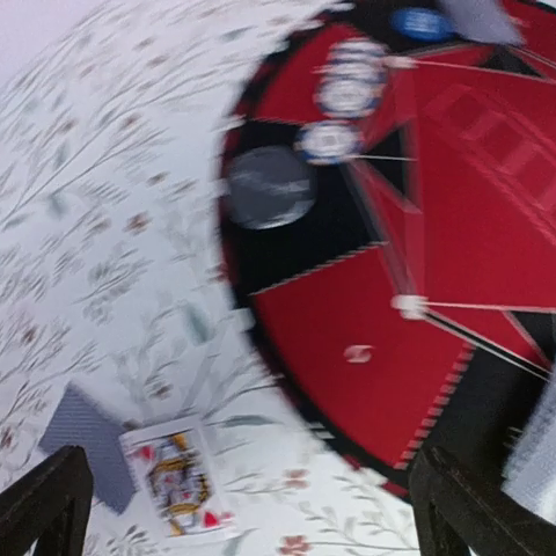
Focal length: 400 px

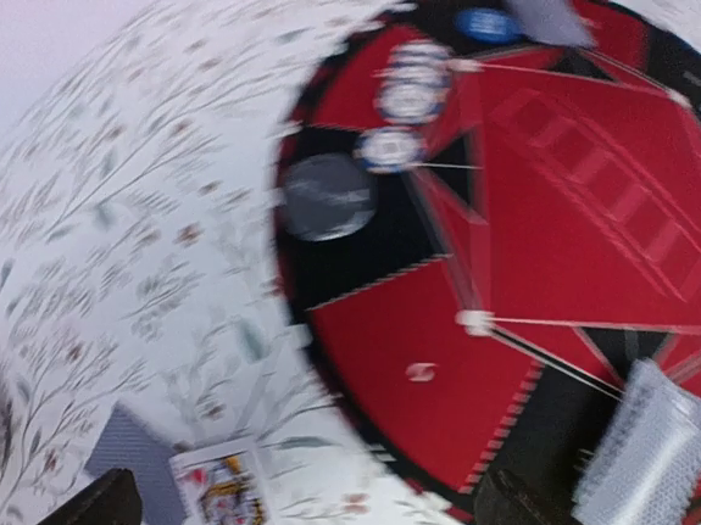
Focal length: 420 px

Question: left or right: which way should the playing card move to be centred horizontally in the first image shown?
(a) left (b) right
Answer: b

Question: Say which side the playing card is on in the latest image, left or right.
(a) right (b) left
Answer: b

